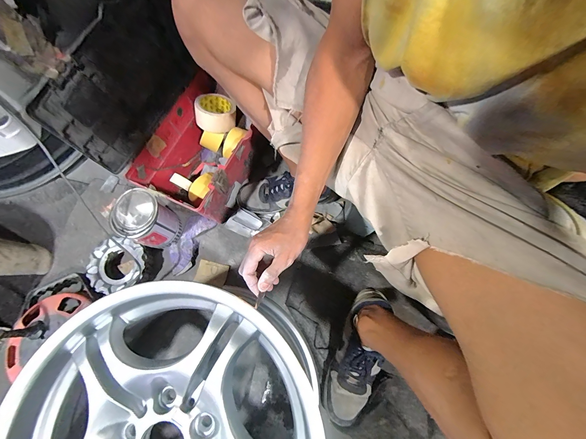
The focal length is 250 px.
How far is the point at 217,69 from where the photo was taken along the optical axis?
0.415 m

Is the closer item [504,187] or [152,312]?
[504,187]

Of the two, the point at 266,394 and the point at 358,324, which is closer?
the point at 358,324

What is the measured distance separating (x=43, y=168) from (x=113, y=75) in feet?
1.376

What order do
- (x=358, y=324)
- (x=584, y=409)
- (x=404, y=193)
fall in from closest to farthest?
(x=584, y=409) < (x=404, y=193) < (x=358, y=324)

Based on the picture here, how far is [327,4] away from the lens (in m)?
0.467

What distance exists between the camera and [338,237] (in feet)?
2.080

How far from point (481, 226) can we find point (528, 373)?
13.1cm

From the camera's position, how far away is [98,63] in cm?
44.2

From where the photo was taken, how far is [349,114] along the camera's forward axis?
1.157 feet

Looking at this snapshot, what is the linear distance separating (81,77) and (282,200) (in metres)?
0.426

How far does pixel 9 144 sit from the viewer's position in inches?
15.40

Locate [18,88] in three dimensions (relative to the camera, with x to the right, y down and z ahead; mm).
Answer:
(-417, -198, 385)

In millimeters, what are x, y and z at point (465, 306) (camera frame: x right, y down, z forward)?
(178, 90, 262)

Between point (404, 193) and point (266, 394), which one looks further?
point (266, 394)

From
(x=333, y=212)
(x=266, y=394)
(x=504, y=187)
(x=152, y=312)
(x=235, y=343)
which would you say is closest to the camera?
(x=504, y=187)

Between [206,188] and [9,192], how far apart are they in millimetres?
579

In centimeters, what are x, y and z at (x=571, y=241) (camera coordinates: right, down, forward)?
(27.0, 2.1, 24.6)

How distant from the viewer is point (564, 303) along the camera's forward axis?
0.684 feet

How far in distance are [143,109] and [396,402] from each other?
838 millimetres

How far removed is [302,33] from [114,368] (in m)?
0.574

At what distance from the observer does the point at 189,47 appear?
40.4 cm

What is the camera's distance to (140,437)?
368mm
